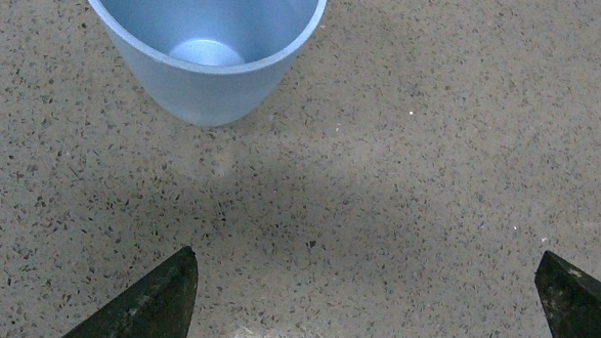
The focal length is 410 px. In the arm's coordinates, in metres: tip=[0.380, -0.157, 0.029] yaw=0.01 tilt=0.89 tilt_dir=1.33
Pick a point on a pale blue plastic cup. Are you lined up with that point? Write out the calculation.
Pale blue plastic cup: pixel (205, 27)
Where the gripper would land if lowered vertically: (267, 302)
Offset right in the picture ≈ -0.050 m
Offset up in the picture ≈ 0.140 m
Picture right, in the arm's axes = (cos(yaw), sin(yaw)) = (cos(0.01), sin(0.01)) = (1.000, 0.010)
Picture up, in the arm's axes = (-sin(yaw), cos(yaw)) = (-0.010, 1.000)
Move = offset right · picture right + offset up · picture up = -0.050 · (1.000, 0.010) + 0.140 · (-0.010, 1.000) = (-0.051, 0.140) m
Target = tip + move = (0.380, -0.157) + (-0.051, 0.140) = (0.329, -0.017) m
Length of the move = √((-0.051)² + 0.140²) = 0.149 m
Lined up (within 0.02 m)? 0.149 ≥ 0.02, so no
